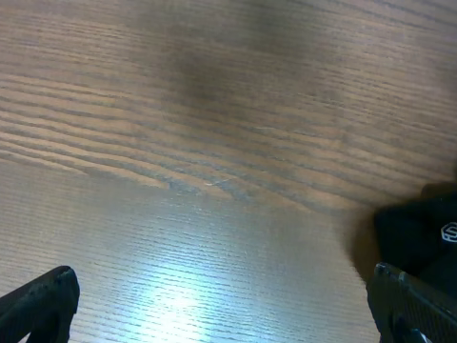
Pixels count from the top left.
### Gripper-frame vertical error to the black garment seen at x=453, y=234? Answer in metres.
Down: 0.098 metres

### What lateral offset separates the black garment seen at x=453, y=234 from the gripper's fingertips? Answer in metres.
Right: 0.205 metres

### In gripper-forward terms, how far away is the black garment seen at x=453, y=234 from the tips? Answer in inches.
~5.9 inches

